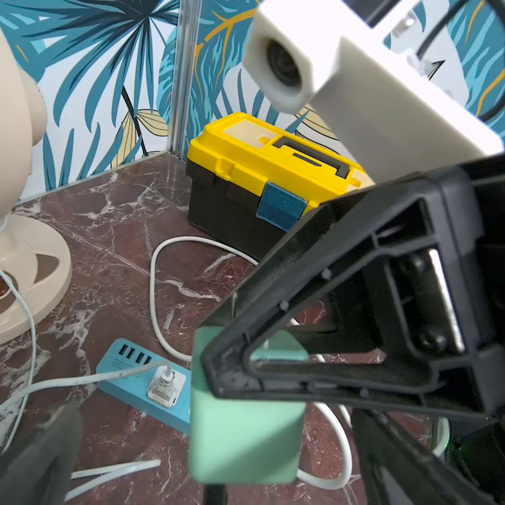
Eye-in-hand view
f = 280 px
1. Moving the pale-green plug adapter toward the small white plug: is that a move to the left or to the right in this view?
left
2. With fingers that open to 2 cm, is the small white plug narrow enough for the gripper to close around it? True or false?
false
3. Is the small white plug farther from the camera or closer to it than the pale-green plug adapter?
farther
